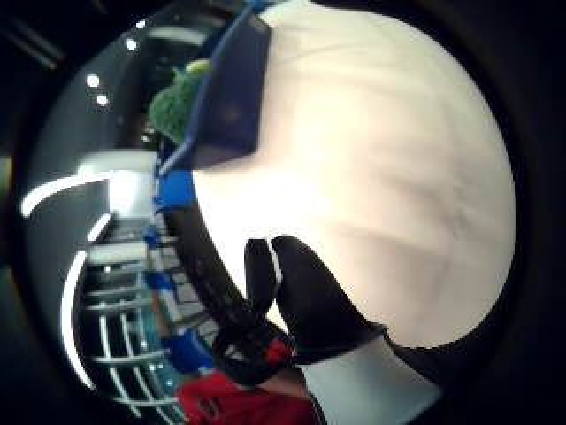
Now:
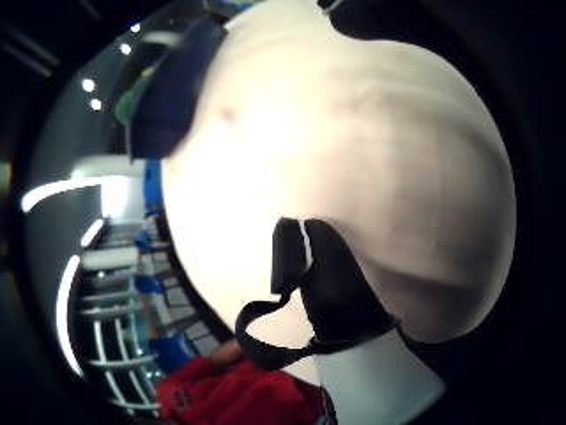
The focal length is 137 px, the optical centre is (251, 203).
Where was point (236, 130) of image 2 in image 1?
[344, 183]
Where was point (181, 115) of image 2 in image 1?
[249, 135]
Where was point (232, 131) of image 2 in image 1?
[339, 183]
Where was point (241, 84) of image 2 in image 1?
[346, 127]
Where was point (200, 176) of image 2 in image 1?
[283, 213]
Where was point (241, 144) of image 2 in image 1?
[351, 201]
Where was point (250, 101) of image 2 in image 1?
[362, 158]
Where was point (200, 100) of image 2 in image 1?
[269, 117]
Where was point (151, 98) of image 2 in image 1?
[218, 110]
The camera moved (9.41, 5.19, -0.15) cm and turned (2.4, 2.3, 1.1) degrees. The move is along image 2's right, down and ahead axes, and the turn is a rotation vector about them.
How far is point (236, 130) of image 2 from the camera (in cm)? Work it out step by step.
In image 1: (344, 183)
Lens distortion: too large to triangulate
Estimated depth: about 11.5 cm
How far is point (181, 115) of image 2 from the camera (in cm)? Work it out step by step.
In image 1: (249, 135)
Lens distortion: too large to triangulate
Estimated depth: about 16.8 cm
